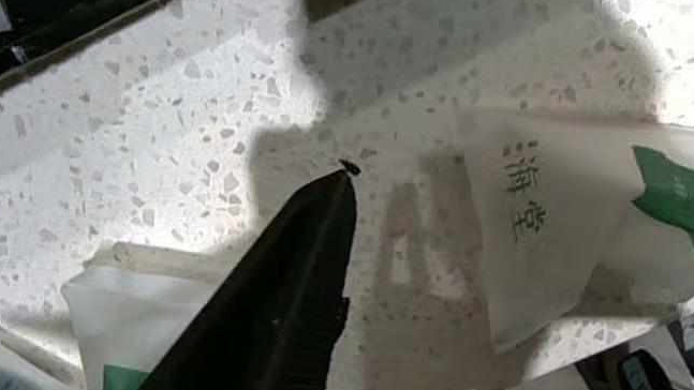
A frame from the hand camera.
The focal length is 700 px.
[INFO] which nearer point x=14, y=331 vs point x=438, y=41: Point x=438, y=41.
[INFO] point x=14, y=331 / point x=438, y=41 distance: 16.0 cm.
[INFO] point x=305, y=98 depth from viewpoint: 19.4 cm.
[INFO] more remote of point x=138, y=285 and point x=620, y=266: Point x=138, y=285.
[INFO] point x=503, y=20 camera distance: 17.7 cm.
